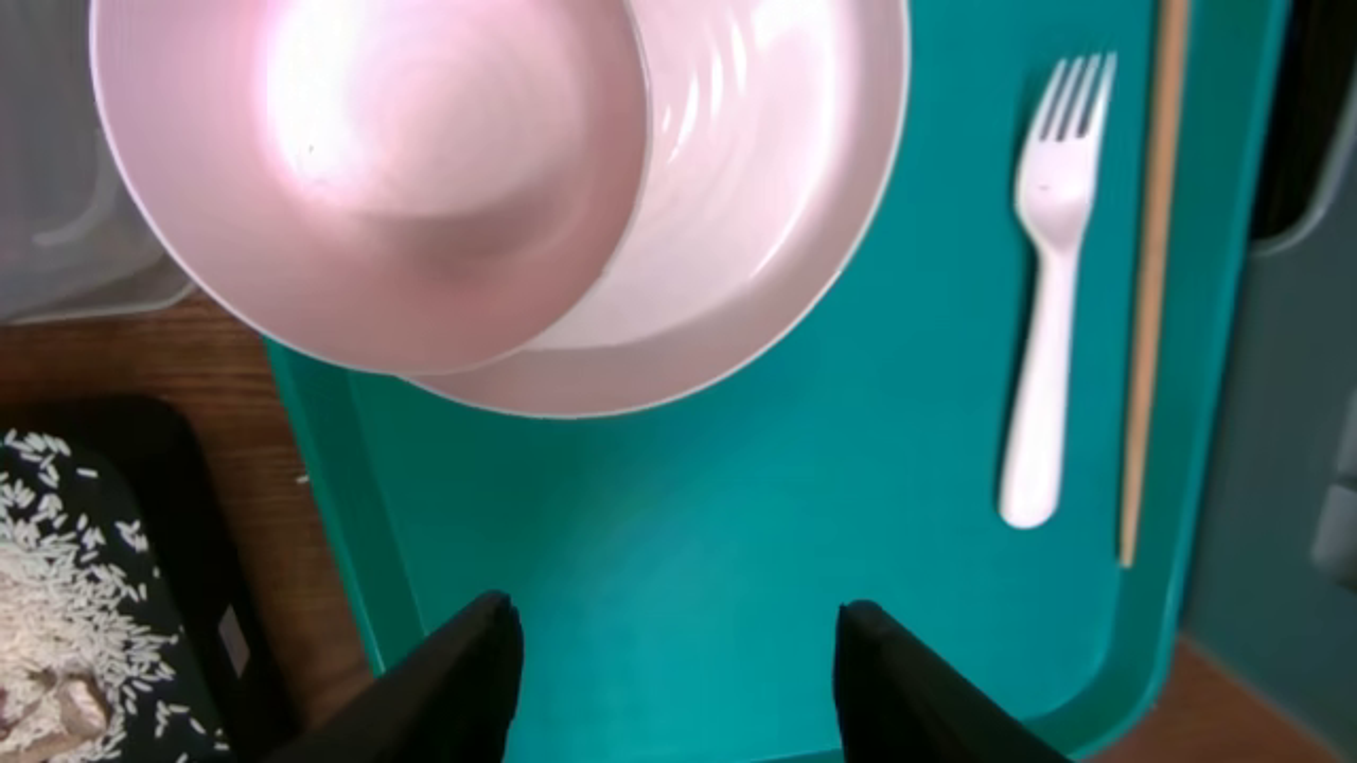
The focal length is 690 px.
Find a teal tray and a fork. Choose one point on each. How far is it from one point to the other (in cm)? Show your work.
Teal tray: at (700, 509), depth ≈ 24.8 cm
Fork: at (1044, 318), depth ≈ 22.2 cm
Difference across the image ≈ 12.9 cm
Depth difference = 24.8 - 22.2 = 2.6 cm
Total distance = √(difference across the image² + depth difference²) = √(12.9² + 2.6²) = 13.2 cm
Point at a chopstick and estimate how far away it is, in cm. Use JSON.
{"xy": [1148, 297], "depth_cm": 22.8}
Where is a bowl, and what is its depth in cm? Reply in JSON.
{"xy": [374, 181], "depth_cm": 19.5}
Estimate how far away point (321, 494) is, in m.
0.221
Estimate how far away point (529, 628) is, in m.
0.260
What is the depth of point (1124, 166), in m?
0.217
